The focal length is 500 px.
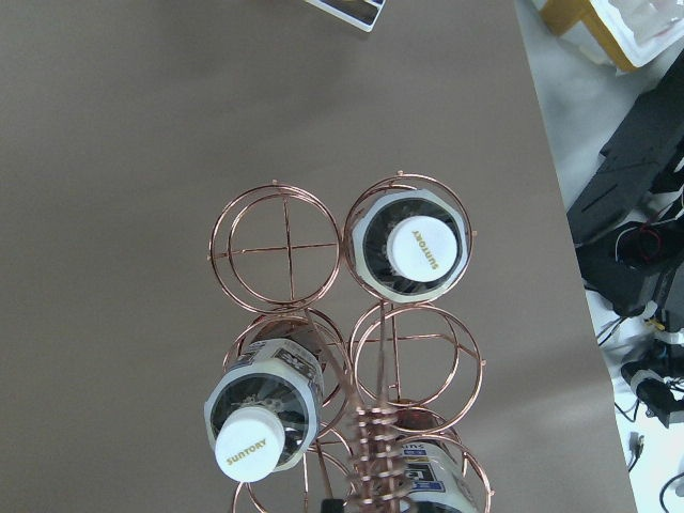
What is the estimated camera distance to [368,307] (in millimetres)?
555

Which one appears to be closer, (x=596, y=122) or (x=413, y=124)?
(x=413, y=124)

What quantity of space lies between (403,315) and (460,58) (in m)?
0.289

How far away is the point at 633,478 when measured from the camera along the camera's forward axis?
63.5 cm

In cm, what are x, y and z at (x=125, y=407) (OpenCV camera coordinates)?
(-24.0, 16.4, 55.0)

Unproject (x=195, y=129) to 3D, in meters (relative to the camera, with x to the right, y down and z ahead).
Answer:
(-0.160, -0.141, 0.540)

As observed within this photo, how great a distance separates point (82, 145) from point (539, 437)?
594 mm

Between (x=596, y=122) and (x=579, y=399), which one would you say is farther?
(x=596, y=122)

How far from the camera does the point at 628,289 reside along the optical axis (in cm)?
53.8

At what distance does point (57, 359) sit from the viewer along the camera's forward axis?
54.8 centimetres

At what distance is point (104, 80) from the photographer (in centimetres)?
53.4

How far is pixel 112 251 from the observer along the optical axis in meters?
0.543

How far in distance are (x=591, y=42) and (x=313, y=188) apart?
36.6cm

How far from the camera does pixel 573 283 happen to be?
547mm

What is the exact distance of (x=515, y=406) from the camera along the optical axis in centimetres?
55.0

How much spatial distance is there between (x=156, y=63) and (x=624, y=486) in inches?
27.36

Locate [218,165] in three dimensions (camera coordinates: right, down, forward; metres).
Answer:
(-0.135, -0.103, 0.541)

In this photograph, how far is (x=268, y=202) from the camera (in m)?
0.545

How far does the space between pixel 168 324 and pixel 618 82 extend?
2.037 feet

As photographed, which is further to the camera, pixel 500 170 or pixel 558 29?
pixel 558 29

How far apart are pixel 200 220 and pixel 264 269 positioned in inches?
3.46
